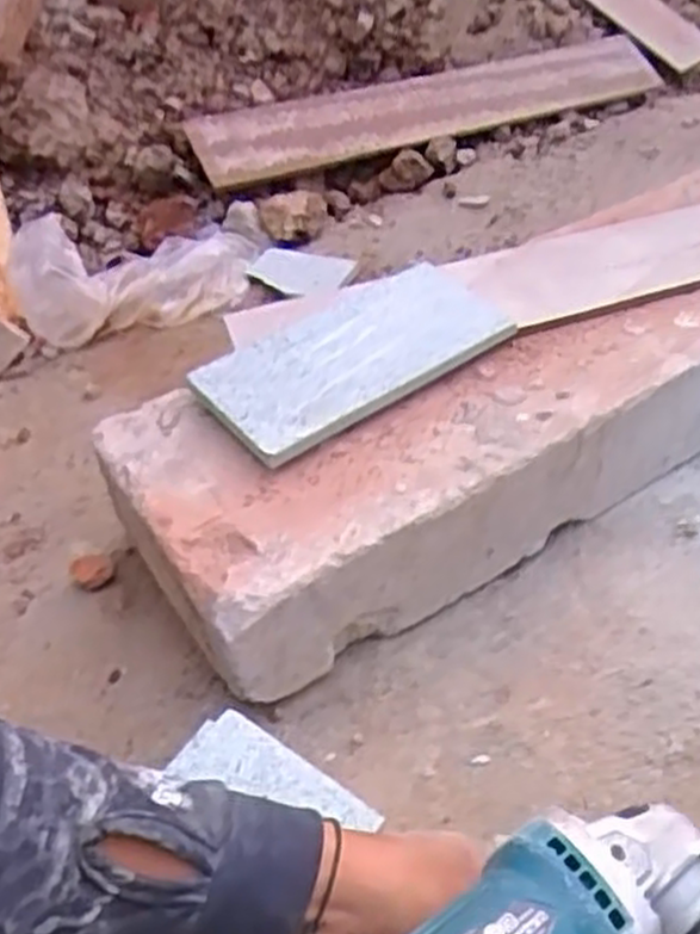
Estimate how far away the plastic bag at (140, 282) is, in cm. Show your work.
Endpoints: (8, 264), (260, 251)
Physical span: about 24.1 cm
Apparent span = sqrt((260 - 8)^2 + (264 - 251)^2) = 252 px
Focal length: about 940 px
Depth = focal length * physical span / apparent span = 940 * 24.1 / 252 = 89.9 cm
